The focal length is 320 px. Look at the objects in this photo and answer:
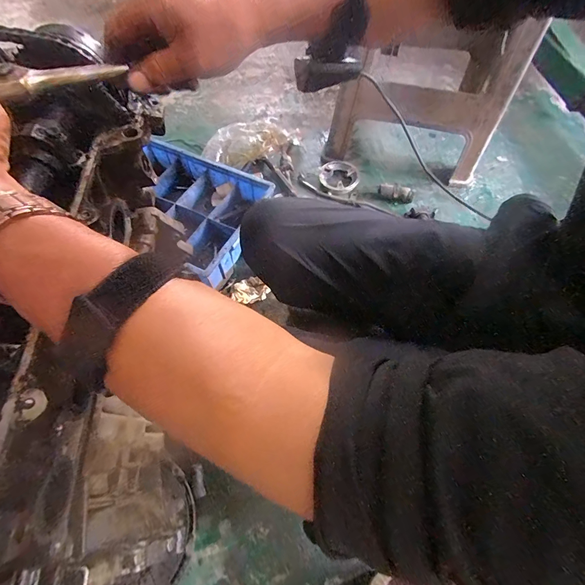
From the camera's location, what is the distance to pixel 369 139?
1033 millimetres

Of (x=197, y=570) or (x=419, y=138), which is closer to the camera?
(x=197, y=570)

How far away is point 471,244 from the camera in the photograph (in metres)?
0.405

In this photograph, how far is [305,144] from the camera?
105.4cm

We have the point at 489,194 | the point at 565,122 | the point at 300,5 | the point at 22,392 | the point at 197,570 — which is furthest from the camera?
the point at 565,122

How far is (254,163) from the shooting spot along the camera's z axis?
0.976 meters

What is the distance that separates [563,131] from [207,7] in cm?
117.6

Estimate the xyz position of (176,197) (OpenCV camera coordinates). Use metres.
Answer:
(-0.298, -0.242, 0.831)

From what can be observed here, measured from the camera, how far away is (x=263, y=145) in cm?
96.7

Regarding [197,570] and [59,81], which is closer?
[59,81]

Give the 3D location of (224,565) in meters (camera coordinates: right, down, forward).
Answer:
(-0.114, 0.459, 0.546)

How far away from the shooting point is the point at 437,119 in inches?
31.54

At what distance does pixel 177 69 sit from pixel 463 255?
1.181ft

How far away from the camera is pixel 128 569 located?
32.5 cm

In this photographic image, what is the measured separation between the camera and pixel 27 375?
7.71 inches

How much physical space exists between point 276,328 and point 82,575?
281 mm

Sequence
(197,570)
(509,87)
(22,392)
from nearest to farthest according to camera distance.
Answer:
(22,392), (197,570), (509,87)

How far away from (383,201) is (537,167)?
1.501ft

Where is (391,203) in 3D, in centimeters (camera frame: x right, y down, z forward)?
(27.8, -24.8, 91.0)

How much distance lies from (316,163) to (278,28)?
2.567 ft

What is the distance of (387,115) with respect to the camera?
89.8 cm

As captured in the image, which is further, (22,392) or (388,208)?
(388,208)

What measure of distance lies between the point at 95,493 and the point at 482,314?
484 mm
